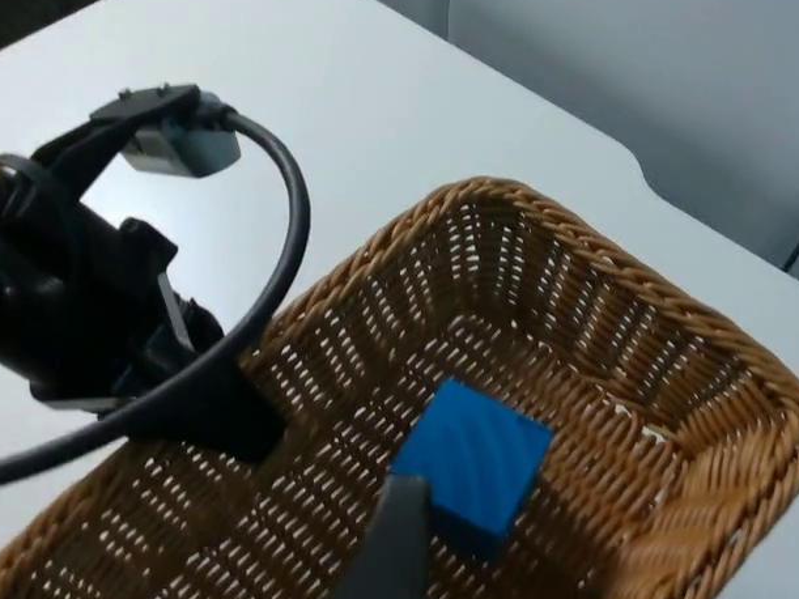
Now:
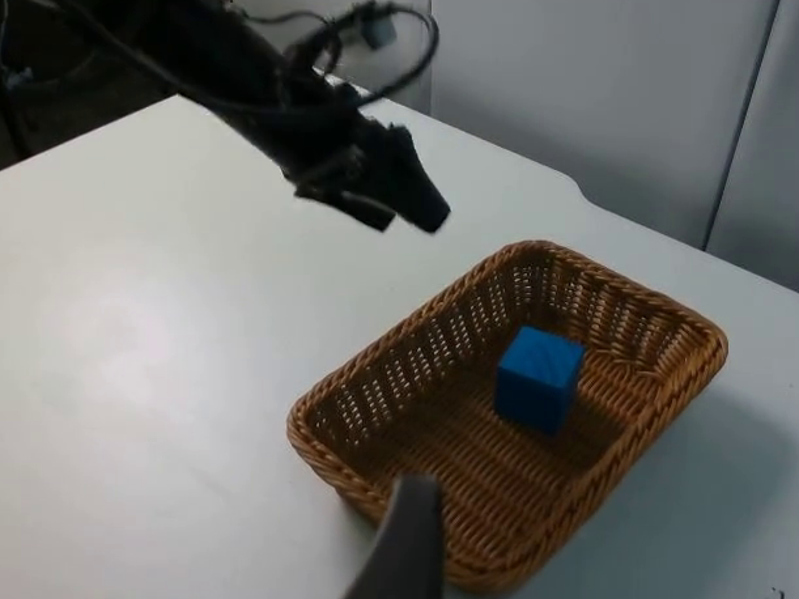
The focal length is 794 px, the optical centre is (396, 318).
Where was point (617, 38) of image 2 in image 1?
out of view
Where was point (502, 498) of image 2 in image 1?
out of view
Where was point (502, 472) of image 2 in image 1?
out of view
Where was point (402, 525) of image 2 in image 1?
on the gripper
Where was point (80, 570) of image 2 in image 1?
out of view
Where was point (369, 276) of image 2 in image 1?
hidden
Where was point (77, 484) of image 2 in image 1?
out of view
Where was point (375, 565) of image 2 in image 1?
on the gripper
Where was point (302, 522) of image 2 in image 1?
out of view
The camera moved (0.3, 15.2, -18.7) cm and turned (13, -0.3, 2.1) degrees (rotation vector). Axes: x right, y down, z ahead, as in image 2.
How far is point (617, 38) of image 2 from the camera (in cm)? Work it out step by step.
Same point in image 1: out of view, so can't triangulate
Depth ≈ 80.3 cm
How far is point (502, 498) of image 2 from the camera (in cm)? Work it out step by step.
Same point in image 1: out of view, so can't triangulate
Depth ≈ 55.8 cm
